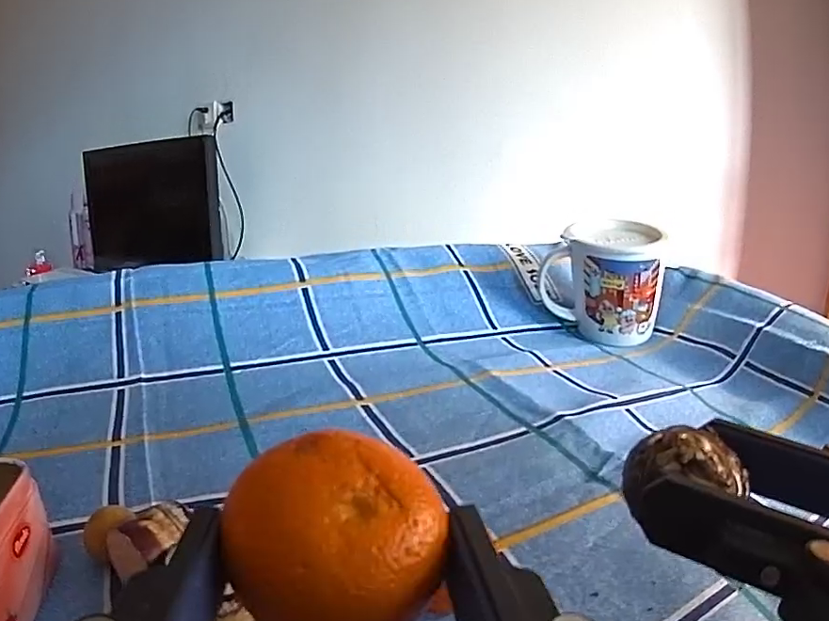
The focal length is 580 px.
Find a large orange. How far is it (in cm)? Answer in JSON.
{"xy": [335, 541], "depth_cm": 9.6}
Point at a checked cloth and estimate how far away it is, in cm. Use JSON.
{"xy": [258, 334], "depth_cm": 44.2}
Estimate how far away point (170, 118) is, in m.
1.856
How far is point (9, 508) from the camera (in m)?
0.187
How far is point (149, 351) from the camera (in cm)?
41.3
